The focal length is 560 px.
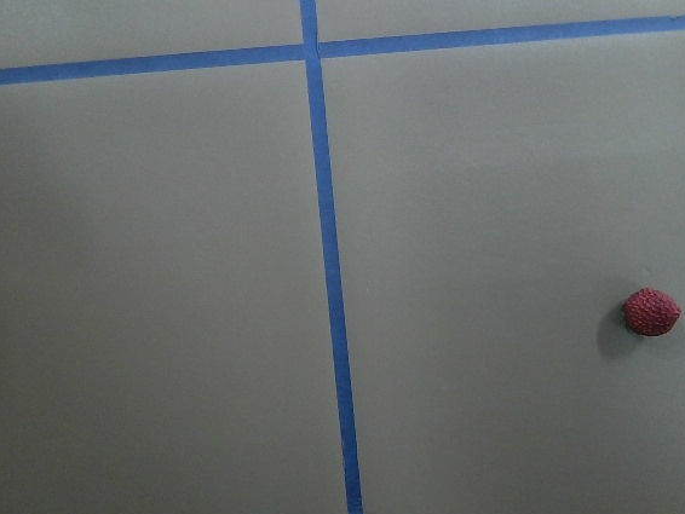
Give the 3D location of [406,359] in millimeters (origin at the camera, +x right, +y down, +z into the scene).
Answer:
(41, 66, 363)

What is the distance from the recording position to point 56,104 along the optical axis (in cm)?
34.9

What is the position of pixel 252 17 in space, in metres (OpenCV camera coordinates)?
(-0.056, -0.149, 0.350)

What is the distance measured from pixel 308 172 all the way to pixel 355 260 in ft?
0.208

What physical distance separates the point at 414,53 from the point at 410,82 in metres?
0.018

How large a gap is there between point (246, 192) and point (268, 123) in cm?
4.5

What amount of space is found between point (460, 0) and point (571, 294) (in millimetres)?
201

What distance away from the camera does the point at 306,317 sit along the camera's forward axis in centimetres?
36.0

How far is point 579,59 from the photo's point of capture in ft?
1.172

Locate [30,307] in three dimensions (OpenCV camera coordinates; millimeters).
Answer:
(-196, 32, 355)

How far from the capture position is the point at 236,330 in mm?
359

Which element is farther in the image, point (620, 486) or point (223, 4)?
point (620, 486)

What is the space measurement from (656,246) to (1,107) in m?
0.424

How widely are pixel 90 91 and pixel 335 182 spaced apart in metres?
0.162

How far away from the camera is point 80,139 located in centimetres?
35.1

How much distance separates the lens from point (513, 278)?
36.3 cm

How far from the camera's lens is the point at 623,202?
14.28 inches

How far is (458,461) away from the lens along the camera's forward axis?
14.48 inches

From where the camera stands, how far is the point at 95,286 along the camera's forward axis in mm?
356
